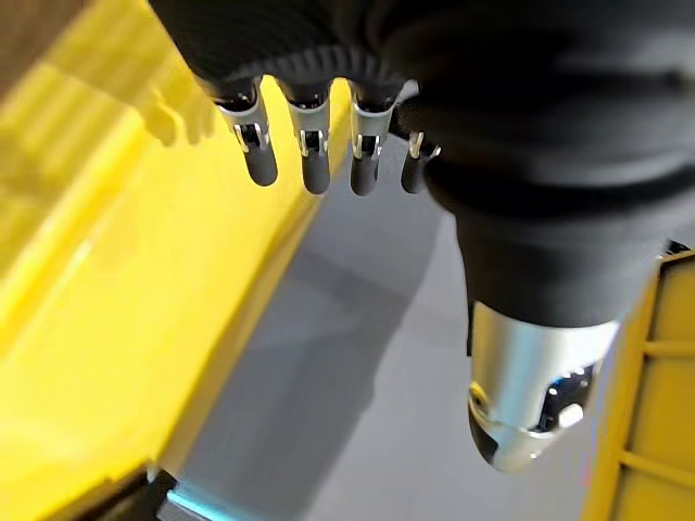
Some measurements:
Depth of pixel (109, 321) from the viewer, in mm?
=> Roughly 179 mm
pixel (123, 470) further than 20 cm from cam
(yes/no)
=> Yes
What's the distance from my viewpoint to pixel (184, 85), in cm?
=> Roughly 15.5 cm
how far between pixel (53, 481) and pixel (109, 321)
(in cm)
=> Roughly 12.9 cm
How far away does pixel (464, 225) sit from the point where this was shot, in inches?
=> Roughly 2.7 in
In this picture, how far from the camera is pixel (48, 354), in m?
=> Roughly 0.146 m
